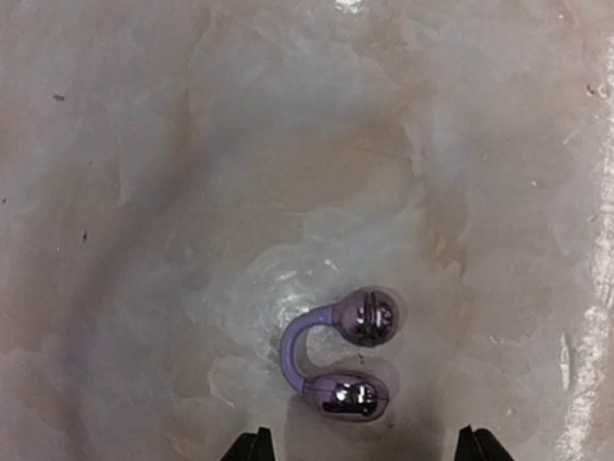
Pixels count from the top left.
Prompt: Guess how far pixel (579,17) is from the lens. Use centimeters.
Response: The depth is 11.1 centimeters.

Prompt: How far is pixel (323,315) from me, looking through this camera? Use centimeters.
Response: Around 11.7 centimeters.

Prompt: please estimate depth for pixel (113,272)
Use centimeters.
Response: It's roughly 12.8 centimeters from the lens.

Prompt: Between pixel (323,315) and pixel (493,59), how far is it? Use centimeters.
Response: Around 7.8 centimeters, point to point.

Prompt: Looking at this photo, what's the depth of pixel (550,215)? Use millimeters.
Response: Looks like 109 millimeters.

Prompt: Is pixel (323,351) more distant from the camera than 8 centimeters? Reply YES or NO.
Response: YES

